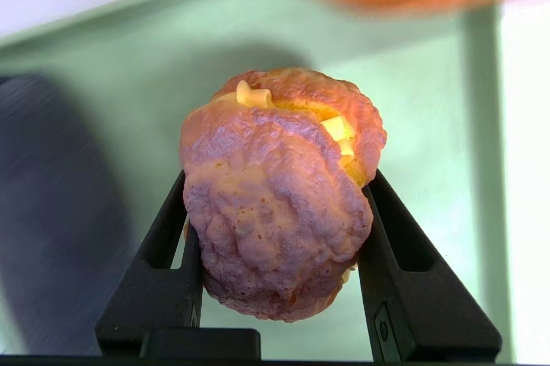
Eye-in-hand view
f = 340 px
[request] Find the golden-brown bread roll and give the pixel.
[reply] (275,197)
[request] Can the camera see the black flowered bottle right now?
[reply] No
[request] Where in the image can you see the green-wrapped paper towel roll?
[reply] No green-wrapped paper towel roll in view, so I can't say.
